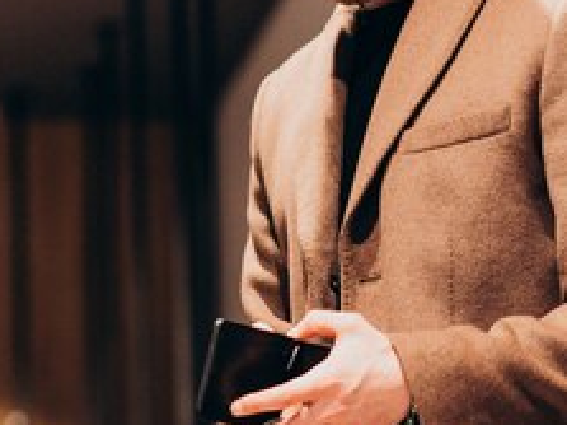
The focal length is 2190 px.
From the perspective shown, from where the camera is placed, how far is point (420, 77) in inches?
77.7

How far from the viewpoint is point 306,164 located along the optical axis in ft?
6.78

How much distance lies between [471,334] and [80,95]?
9469 mm

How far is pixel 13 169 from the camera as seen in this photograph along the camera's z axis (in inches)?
451

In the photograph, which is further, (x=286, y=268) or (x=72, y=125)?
(x=72, y=125)

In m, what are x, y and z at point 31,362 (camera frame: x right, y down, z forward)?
(-1.31, 0.78, 11.33)

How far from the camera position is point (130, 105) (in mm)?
11159

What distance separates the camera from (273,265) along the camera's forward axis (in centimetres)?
223

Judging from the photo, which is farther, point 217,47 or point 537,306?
point 217,47

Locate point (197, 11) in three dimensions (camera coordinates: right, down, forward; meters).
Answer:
(-0.37, -0.86, 9.32)

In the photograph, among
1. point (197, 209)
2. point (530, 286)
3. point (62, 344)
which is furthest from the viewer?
point (62, 344)

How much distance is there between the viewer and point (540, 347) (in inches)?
70.8

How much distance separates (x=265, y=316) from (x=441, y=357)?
41cm

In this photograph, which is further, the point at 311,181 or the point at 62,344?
the point at 62,344

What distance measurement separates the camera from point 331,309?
79.9 inches

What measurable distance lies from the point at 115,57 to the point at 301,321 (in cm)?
851

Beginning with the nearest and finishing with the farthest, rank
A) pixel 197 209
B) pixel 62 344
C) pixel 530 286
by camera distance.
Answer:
pixel 530 286
pixel 197 209
pixel 62 344

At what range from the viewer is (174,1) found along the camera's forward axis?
8.72 meters

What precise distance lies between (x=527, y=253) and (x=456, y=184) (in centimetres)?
9

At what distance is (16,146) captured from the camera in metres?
11.5

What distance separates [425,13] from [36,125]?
9690 mm

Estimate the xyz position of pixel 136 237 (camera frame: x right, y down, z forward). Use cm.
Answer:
(-73, 13, 1087)

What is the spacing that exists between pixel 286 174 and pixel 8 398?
367 inches
